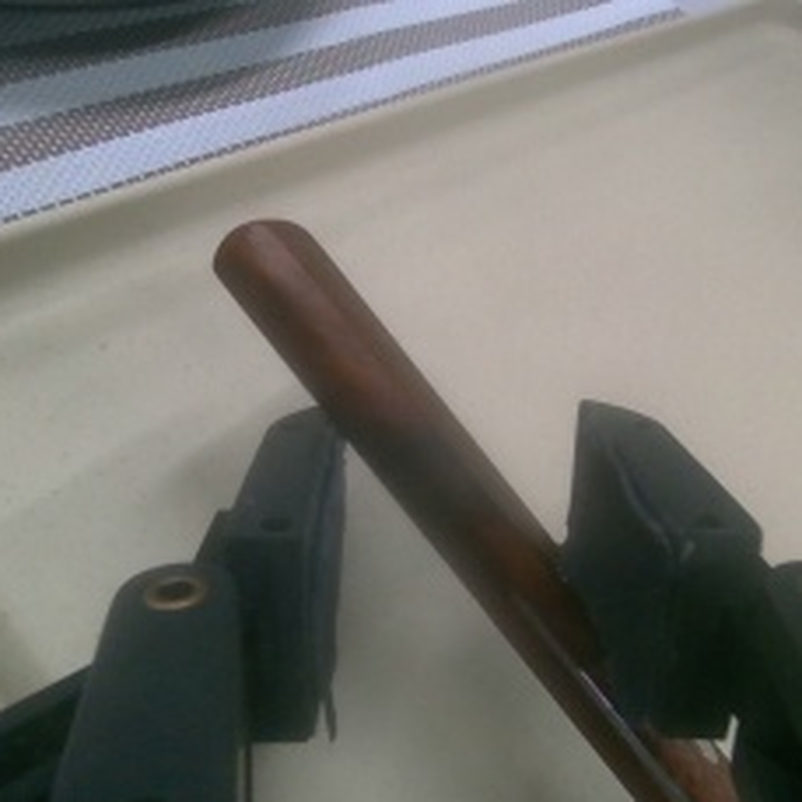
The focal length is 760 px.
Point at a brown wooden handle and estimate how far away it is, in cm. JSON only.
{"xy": [295, 292], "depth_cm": 8.8}
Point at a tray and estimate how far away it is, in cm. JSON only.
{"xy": [691, 225], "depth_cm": 21.3}
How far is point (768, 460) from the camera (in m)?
0.172
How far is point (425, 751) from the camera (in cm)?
11.3
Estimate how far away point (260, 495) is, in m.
0.079
